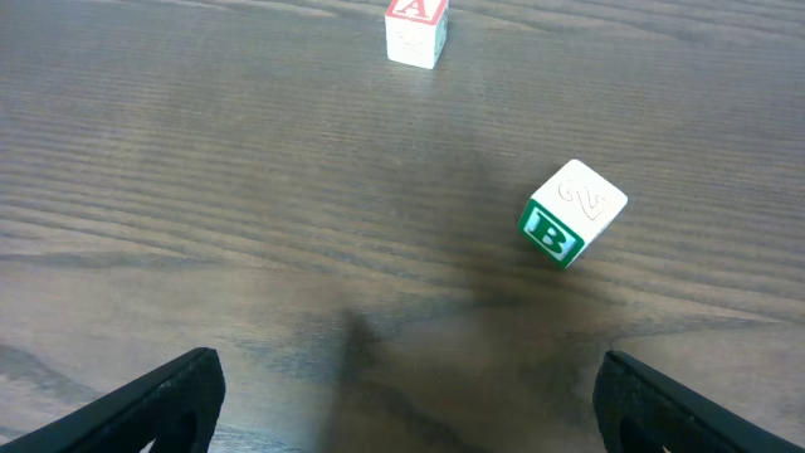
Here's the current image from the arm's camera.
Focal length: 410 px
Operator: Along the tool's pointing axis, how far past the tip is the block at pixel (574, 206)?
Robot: Approximately 8.7 cm.
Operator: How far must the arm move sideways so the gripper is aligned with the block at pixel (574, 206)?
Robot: Around 7.2 cm to the right.
